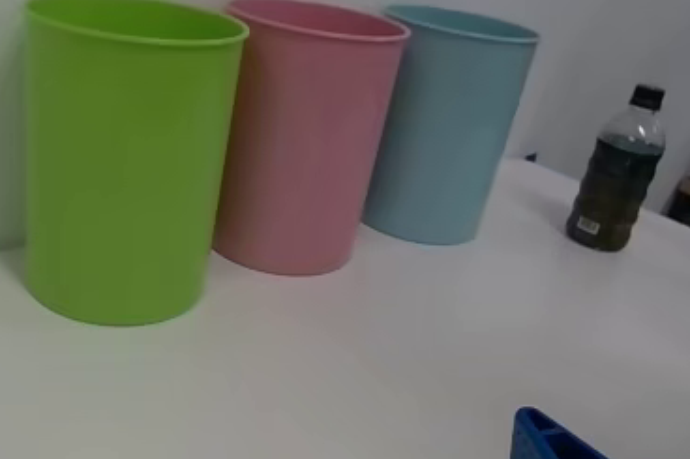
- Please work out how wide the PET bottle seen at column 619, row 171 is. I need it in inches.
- 2.5 in
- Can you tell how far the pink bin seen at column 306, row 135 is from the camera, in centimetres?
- 58.1 cm
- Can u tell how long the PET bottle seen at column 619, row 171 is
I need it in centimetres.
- 18.1 cm
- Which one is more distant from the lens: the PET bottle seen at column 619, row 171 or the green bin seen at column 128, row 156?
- the PET bottle
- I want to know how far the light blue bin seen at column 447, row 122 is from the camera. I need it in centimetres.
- 68.0 cm
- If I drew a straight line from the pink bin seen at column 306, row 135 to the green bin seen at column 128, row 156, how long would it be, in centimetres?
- 15.9 cm
